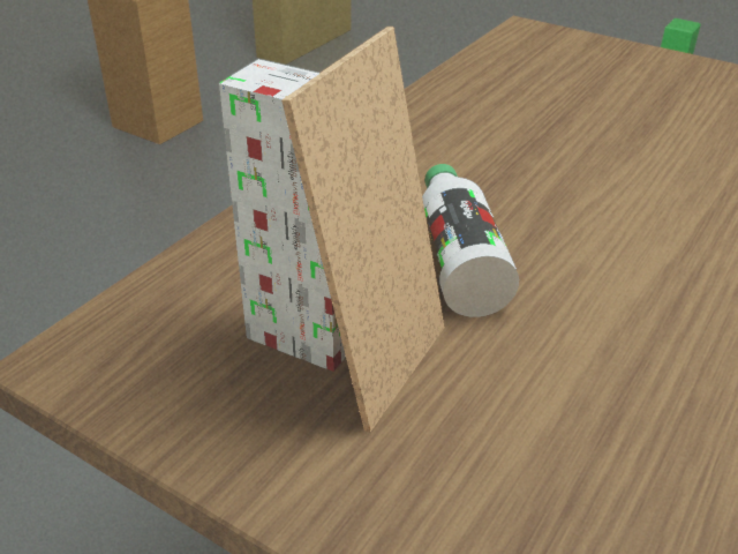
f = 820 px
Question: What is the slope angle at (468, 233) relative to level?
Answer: 11°

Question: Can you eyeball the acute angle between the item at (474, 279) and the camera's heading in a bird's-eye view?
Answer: 7°

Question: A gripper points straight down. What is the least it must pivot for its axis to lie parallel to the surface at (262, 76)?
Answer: 90°

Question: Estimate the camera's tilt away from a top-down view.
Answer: 53°

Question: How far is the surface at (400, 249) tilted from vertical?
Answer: 13°

